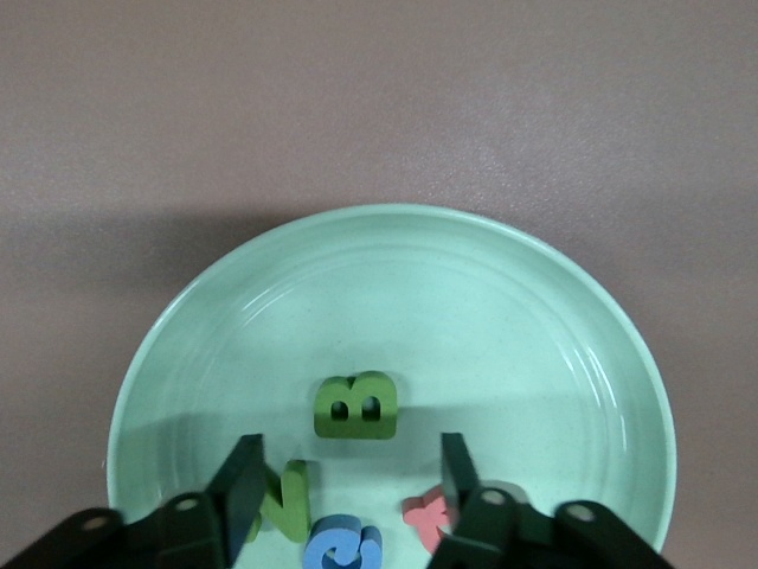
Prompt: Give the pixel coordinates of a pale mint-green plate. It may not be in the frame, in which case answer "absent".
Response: (391, 255)

